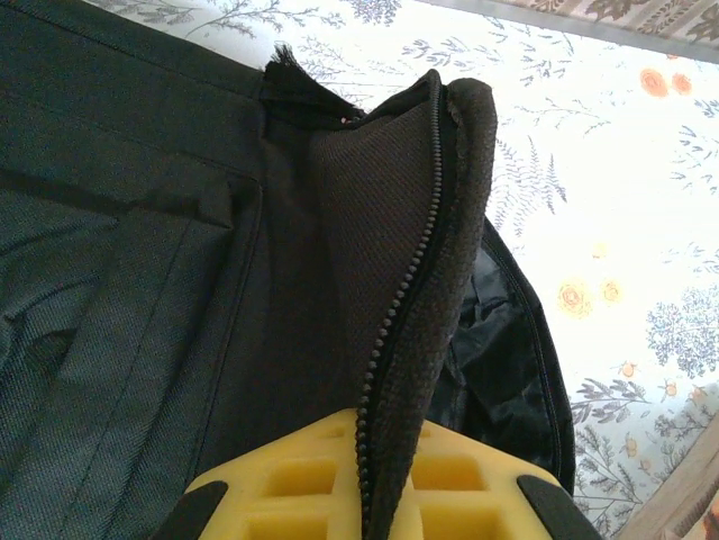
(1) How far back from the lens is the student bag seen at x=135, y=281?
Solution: About 0.243 m
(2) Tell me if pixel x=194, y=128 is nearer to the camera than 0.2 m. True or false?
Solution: False
